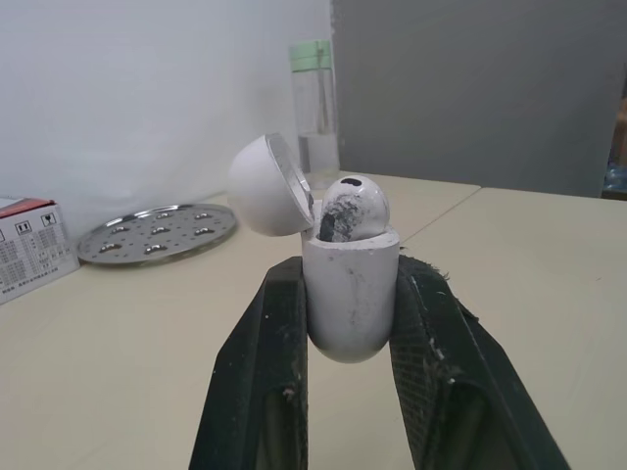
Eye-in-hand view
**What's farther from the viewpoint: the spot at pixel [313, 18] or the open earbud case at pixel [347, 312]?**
The spot at pixel [313, 18].

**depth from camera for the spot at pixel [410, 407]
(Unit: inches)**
2.8in.

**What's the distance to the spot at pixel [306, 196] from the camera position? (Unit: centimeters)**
8.1cm.

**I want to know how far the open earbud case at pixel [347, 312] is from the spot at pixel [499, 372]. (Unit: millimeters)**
29mm.

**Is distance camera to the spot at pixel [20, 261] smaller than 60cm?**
Yes.

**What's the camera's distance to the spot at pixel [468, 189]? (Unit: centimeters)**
63.8cm.

